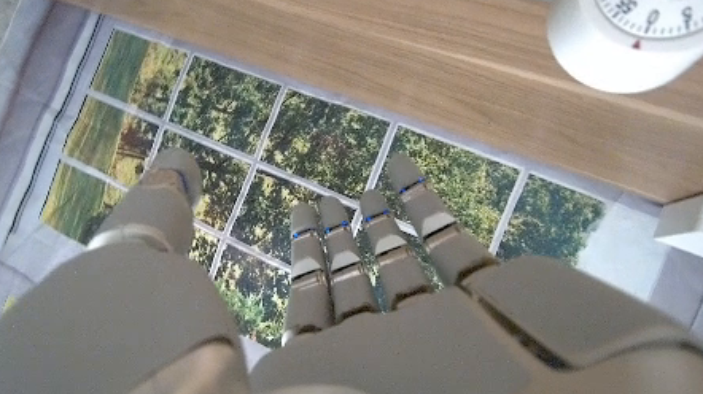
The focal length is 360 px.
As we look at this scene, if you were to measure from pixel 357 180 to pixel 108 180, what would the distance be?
0.471 metres

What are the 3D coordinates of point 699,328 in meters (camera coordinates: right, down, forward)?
(0.451, 0.161, 0.495)

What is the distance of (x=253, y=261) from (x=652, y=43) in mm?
520

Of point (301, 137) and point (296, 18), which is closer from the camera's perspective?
point (296, 18)

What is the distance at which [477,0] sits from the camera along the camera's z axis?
12.66 inches

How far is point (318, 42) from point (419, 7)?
161 millimetres

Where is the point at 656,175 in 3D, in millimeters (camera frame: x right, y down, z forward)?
(343, -20, 441)

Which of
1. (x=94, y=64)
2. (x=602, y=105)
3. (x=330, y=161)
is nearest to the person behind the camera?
(x=602, y=105)

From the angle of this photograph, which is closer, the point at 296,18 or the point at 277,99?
the point at 296,18

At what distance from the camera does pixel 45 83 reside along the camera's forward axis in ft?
2.326

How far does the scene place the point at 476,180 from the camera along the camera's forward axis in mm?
545

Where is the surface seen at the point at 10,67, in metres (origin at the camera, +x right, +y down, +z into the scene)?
(-0.738, -0.256, 0.734)

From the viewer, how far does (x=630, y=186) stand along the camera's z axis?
486 millimetres

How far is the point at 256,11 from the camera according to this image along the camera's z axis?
47.1 cm

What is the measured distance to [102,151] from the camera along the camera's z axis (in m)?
0.654

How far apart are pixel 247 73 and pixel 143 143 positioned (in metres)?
0.229

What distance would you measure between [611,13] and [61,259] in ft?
2.722

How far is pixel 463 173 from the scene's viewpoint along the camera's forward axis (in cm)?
54.9

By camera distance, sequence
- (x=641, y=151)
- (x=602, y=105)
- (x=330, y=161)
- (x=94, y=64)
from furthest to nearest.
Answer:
(x=94, y=64) > (x=330, y=161) > (x=641, y=151) > (x=602, y=105)

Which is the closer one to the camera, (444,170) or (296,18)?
(296,18)

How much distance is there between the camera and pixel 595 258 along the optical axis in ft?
1.698

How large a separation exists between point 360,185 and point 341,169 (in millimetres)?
39

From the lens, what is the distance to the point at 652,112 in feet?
1.162
